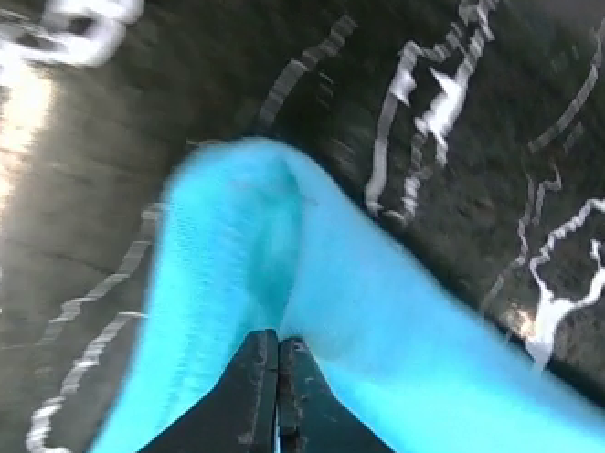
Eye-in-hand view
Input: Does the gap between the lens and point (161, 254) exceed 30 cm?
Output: no
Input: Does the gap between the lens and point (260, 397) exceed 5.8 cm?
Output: yes
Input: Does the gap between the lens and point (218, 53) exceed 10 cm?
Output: yes
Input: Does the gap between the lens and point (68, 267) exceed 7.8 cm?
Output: yes
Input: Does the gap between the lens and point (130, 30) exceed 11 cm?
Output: yes
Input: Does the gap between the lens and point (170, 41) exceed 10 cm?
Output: yes
